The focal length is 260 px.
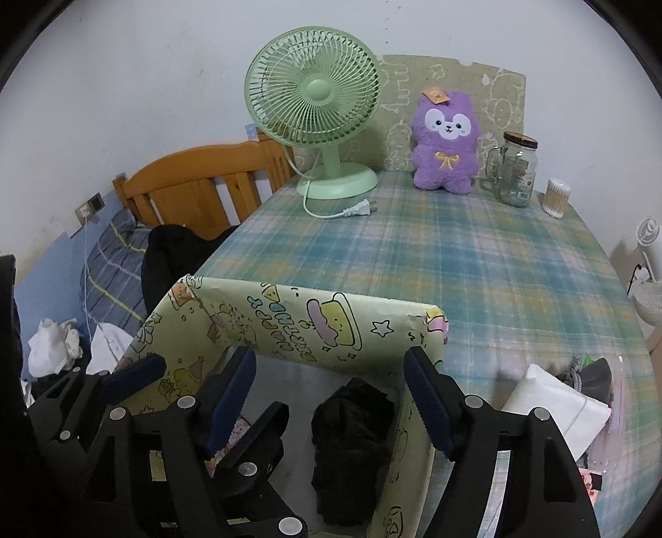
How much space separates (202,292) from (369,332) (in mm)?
130

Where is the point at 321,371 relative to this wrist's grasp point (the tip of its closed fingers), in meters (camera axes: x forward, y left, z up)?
(0.077, 0.007, -0.036)

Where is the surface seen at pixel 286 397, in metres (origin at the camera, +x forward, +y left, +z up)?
(0.196, 0.035, -0.093)

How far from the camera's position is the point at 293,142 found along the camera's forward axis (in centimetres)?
36.6

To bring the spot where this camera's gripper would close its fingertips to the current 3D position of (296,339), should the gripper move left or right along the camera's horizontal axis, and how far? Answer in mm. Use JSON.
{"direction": "left", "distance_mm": 25}

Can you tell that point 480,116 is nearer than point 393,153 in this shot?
Yes

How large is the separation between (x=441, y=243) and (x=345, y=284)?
151 millimetres

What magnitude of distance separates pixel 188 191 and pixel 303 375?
81.8 cm

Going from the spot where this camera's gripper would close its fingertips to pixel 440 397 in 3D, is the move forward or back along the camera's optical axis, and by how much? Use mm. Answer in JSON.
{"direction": "back", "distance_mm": 55}

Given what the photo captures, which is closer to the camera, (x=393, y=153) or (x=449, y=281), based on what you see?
(x=449, y=281)

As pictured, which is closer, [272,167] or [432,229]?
[432,229]

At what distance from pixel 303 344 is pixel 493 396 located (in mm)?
170

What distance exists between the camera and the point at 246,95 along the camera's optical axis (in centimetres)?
29.6

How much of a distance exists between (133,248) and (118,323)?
1.028ft

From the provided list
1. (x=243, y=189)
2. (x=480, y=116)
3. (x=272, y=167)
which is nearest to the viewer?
(x=480, y=116)

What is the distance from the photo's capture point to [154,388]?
0.148 metres

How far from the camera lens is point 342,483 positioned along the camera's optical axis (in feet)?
0.387

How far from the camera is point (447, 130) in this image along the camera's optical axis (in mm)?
370

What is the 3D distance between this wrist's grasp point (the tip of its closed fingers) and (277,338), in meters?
0.070

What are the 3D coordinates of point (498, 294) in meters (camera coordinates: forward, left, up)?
(0.249, -0.197, -0.012)

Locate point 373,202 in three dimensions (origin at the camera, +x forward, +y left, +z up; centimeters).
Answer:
(43.0, -7.9, 14.4)

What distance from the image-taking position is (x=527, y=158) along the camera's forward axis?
315mm

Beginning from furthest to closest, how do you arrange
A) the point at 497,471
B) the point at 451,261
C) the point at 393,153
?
the point at 393,153 > the point at 451,261 > the point at 497,471

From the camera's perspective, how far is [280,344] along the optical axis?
19.1 cm

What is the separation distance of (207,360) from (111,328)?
71.6cm

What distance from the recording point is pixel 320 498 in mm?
121

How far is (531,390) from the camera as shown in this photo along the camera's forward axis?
11.6cm
